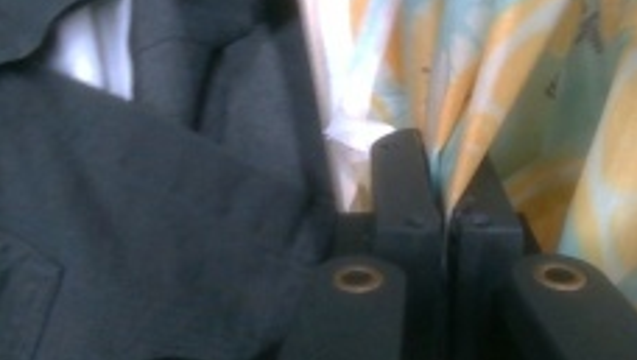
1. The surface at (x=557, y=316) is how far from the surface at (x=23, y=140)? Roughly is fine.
about 0.21 m
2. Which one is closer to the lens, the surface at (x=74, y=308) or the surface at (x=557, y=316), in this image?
the surface at (x=557, y=316)
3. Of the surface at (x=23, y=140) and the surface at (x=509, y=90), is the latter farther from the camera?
no
